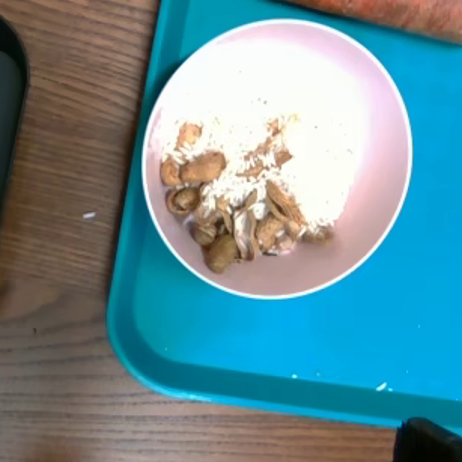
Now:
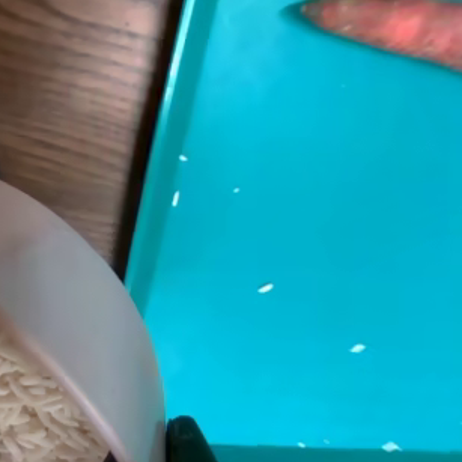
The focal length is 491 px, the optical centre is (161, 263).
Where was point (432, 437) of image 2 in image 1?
[424, 380]
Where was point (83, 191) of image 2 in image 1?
[96, 125]
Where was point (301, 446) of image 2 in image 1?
[295, 378]
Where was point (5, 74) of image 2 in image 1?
[42, 35]
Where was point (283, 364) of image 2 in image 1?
hidden
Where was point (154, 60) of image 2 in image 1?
[148, 25]
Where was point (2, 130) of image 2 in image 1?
[38, 76]
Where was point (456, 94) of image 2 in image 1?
[386, 48]
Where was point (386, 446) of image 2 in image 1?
[378, 386]
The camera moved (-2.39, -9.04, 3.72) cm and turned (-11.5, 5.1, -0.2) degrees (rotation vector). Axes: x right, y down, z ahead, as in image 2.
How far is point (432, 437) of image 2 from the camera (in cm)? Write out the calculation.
Match in image 1: (424, 380)
Lens distortion: small
Without the rotation = (424, 380) rotated by (11.5, -5.1, 0.2) degrees = (364, 277)
Disparity in y = 277 - 437 = -160 px
Pixels from centre = 277 - 263 = 14 px
Depth = (focal length · move down - pixels from centre · move ahead) / disparity = (491 · (-9.04) - 14 · 3.72) / (-160) = (-4438.64 - 52.08) / (-160) = -4490.72 / (-160) = 28.1 cm
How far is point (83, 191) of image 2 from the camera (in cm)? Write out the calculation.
Match in image 1: (96, 125)
Lens distortion: small
Without the rotation = (96, 125) rotated by (11.5, -5.1, 0.2) degrees = (44, 7)
Disparity in y = 7 - 191 = -184 px
Pixels from centre = 7 - 263 = -256 px
Depth = (focal length · move down - pixels from centre · move ahead) / disparity = (491 · (-9.04) - (-256) · 3.72) / (-184) = (-4438.64 - (-952.32)) / (-184) = -3486.32 / (-184) = 18.9 cm
